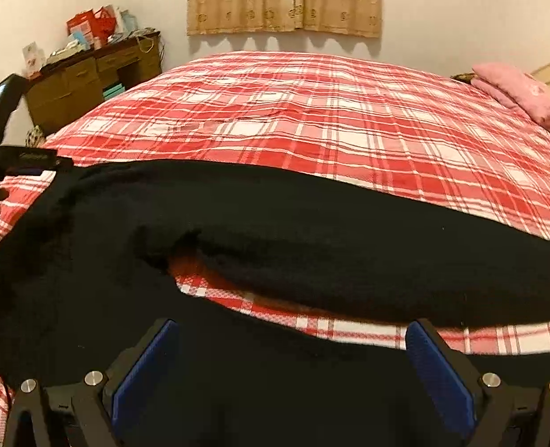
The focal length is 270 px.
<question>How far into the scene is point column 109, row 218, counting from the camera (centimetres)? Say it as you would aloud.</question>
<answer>Twenty-four centimetres</answer>
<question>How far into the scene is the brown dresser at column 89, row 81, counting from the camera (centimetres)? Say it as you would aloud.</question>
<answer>One hundred thirty centimetres</answer>
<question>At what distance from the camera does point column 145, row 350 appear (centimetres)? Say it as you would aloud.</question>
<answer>Eight centimetres</answer>
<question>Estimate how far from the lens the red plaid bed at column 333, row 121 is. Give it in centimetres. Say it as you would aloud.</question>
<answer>Forty-three centimetres</answer>
